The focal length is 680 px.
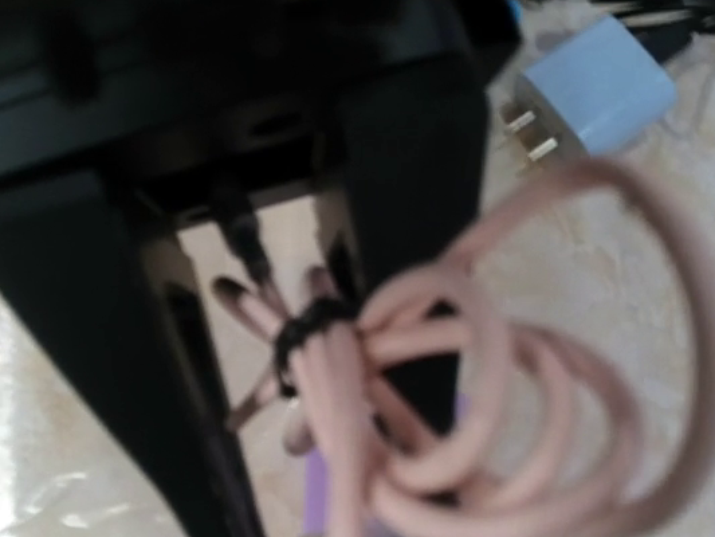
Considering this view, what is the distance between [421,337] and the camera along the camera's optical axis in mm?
70

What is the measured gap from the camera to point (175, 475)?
8.8 cm

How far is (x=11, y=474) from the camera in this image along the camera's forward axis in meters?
0.209

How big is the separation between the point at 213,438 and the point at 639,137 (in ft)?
0.730

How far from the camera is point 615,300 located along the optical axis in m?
0.236

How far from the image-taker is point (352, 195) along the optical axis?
0.084 m

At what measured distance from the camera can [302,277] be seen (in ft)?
0.766

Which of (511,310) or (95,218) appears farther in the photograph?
(511,310)

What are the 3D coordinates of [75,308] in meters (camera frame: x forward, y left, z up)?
(0.081, 0.035, -0.005)

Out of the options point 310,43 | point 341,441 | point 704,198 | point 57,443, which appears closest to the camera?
point 341,441

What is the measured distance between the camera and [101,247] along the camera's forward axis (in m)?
0.080

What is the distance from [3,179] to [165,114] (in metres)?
0.021

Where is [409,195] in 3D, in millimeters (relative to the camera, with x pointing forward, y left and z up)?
(85, -7, 9)

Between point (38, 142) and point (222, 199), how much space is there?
1.52 inches

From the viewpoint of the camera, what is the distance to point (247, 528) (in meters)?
0.097

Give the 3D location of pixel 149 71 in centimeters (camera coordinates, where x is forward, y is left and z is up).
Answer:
(7.9, 2.5, 2.4)

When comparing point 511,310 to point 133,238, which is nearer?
point 133,238

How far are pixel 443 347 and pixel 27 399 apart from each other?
0.194m

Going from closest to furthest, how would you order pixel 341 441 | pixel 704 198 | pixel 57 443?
pixel 341 441 → pixel 57 443 → pixel 704 198

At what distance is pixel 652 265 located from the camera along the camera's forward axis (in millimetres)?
241

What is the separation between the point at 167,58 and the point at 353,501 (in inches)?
2.19

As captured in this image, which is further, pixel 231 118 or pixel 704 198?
pixel 704 198

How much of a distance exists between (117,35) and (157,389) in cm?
4.4
